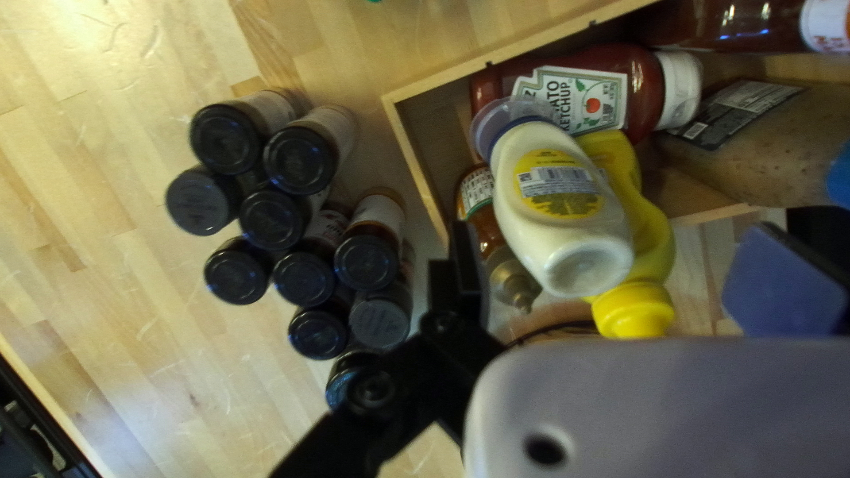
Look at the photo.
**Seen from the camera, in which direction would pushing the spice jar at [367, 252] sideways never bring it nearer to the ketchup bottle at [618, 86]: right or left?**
left

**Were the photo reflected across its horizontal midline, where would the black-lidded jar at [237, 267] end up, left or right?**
left

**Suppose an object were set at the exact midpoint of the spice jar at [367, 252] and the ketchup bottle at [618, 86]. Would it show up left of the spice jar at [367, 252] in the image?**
no

